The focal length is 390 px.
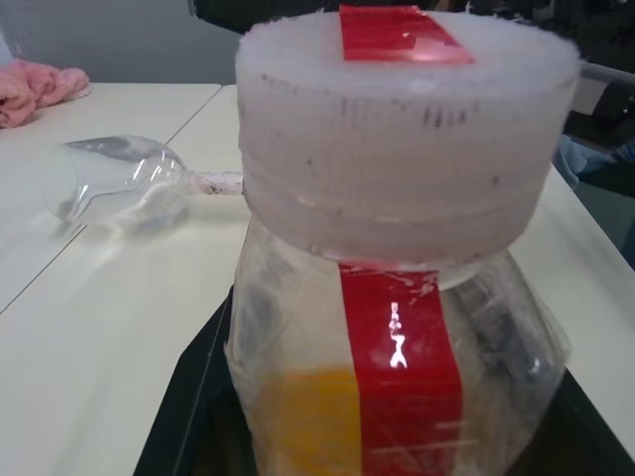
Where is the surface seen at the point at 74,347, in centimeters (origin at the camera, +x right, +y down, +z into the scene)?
(-13.6, 5.9, 21.5)

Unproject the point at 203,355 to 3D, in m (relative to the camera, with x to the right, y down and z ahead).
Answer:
(-0.019, 0.019, 0.066)

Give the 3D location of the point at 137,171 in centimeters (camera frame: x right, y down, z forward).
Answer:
(-12.5, -4.8, 26.6)

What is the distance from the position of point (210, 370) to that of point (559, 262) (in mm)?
272

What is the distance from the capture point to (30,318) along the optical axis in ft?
0.762

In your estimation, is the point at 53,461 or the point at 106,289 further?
the point at 106,289

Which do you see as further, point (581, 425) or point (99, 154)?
point (99, 154)

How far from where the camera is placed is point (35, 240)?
0.933 feet

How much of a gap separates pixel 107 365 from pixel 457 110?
21.3 cm

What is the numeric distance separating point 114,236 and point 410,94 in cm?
28.0

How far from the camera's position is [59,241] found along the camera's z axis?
0.282 metres

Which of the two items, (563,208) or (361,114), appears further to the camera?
(563,208)

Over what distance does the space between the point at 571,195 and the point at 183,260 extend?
325 mm

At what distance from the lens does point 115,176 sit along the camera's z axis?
266 millimetres

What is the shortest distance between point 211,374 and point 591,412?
62mm

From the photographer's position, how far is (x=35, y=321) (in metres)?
0.230

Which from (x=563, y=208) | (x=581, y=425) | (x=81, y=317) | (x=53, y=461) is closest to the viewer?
(x=581, y=425)

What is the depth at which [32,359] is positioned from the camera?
0.209 m

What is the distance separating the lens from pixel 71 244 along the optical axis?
0.283 meters

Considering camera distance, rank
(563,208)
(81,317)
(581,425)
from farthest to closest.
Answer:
(563,208) → (81,317) → (581,425)

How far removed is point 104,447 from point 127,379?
0.112 feet

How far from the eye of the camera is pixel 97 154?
263 mm

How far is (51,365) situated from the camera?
206mm
